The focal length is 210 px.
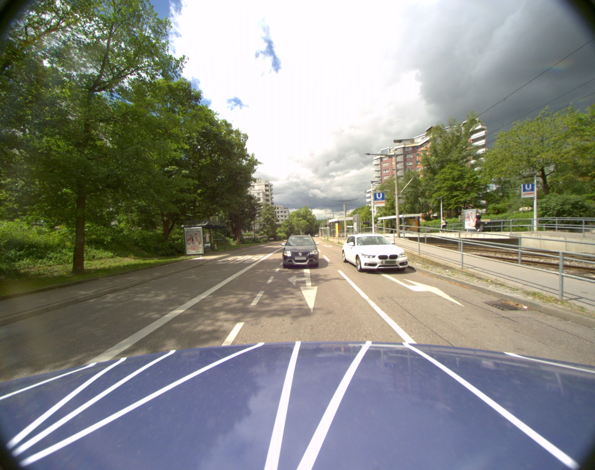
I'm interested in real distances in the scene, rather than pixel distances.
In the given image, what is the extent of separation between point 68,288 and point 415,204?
60327mm

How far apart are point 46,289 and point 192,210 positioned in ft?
56.6

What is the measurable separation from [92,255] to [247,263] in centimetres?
973

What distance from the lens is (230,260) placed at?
48.2 ft

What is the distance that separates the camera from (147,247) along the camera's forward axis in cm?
1748

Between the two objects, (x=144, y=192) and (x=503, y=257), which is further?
(x=503, y=257)

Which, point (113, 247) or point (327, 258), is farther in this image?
point (113, 247)

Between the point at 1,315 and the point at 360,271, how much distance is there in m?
9.25

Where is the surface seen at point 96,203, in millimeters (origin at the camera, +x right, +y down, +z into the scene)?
(-9223, -1525, 9519)

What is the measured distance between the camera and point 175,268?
34.9 ft

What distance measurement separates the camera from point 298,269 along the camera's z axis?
977 cm

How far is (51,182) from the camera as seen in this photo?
751cm

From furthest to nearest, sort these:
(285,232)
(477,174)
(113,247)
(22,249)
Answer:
(285,232)
(477,174)
(113,247)
(22,249)

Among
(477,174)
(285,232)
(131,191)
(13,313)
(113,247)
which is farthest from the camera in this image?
(285,232)

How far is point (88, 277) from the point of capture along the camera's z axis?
9095 millimetres

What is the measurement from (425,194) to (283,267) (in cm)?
5349

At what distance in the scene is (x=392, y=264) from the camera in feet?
23.1

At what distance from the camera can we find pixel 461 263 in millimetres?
7623

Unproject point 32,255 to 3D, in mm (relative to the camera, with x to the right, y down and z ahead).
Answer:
(-13667, 923, 10742)

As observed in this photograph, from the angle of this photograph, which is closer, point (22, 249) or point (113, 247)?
point (22, 249)

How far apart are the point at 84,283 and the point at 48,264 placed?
6008 mm

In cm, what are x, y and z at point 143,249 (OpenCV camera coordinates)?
(-1293, 102, 1738)

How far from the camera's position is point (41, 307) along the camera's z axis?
5.00 meters
